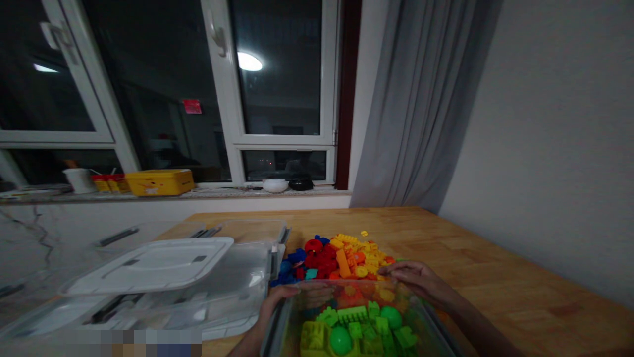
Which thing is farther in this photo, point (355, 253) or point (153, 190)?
point (153, 190)

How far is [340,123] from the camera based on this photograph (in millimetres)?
809

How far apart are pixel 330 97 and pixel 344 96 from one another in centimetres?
13.6

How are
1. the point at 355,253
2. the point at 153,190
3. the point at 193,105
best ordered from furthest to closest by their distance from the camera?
the point at 193,105 → the point at 153,190 → the point at 355,253

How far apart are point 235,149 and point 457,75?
1.153 meters

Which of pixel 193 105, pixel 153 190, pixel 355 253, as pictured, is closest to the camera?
pixel 355 253

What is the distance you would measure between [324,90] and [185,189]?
39.94 inches

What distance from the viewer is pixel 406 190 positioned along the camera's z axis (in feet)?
2.986

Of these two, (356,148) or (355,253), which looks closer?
(355,253)

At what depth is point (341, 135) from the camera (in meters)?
0.833

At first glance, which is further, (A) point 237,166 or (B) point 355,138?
(A) point 237,166

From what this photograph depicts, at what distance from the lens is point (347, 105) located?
2.539 feet

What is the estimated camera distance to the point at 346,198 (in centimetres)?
93.7

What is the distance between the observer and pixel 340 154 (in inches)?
33.69

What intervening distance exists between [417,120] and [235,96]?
0.912 metres

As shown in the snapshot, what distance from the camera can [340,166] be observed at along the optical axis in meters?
0.878

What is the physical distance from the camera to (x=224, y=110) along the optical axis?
0.825m

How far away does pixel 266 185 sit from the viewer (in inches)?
34.48

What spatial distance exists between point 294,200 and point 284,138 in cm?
46.6

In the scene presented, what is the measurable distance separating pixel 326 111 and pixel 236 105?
1.536ft

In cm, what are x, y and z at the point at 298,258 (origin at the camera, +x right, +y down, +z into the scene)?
(-7.6, 33.9, 51.0)

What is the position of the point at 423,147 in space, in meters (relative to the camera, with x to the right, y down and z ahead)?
(0.514, -0.216, 0.805)

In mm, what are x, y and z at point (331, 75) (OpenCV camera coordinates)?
(50, -726, 832)
